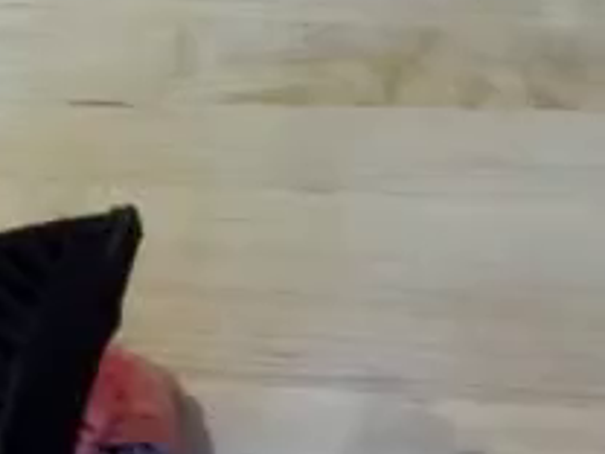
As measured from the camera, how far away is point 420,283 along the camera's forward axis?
18.40 inches

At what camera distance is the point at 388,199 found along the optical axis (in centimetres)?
48.6

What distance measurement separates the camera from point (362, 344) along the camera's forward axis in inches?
18.20

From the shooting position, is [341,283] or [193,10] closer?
[341,283]

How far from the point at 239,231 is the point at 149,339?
62 mm

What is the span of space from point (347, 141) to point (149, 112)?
104 mm

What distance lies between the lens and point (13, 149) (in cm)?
54.3

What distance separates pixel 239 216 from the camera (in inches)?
19.63

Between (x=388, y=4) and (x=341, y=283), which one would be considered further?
(x=388, y=4)

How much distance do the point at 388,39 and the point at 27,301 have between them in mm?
388

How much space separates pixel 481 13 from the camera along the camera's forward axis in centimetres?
51.3

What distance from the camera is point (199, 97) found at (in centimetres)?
53.0

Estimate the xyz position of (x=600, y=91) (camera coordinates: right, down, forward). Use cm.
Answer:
(13.8, -6.3, 48.3)

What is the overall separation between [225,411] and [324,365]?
46 mm

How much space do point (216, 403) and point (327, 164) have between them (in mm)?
119

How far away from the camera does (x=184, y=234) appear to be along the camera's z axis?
1.647 ft

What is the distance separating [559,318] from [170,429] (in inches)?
6.55

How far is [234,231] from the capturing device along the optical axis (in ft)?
1.630

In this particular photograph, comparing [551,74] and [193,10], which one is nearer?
[551,74]

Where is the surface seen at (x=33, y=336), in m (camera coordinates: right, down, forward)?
(-0.036, 0.014, 0.146)

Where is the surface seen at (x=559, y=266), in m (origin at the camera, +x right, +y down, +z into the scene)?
(0.111, 0.017, 0.456)
